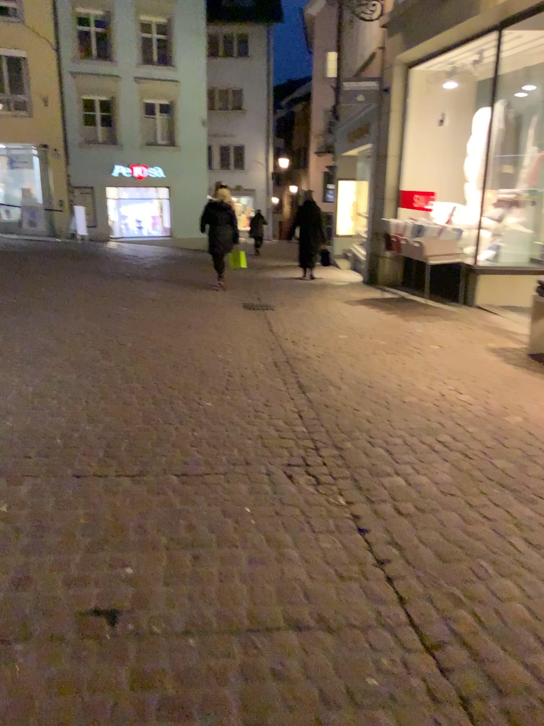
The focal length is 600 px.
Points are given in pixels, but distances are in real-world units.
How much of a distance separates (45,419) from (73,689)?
6.46ft

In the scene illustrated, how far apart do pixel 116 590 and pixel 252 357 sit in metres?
2.98

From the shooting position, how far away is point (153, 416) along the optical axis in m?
3.48

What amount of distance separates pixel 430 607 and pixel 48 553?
1.33 m

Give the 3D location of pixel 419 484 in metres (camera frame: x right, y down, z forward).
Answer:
(0.69, 0.60, 2.78)

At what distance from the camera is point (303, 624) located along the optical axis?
186 cm

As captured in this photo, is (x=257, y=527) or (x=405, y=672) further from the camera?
(x=257, y=527)

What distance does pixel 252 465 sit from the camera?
2.93m

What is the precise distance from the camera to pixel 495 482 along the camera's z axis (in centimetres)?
280

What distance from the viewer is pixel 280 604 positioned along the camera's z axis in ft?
6.37

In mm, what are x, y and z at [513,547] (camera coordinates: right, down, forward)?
(921, 731, 2283)

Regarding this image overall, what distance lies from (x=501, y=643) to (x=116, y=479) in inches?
66.0

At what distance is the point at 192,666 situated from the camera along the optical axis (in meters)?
1.66

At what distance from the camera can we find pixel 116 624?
5.92ft

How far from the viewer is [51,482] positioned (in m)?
2.63

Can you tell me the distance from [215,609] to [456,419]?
2.13 metres

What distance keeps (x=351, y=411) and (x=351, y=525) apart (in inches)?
51.7

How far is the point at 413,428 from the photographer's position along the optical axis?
343cm

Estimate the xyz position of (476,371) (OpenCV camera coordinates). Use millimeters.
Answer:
(1523, 122, 4453)
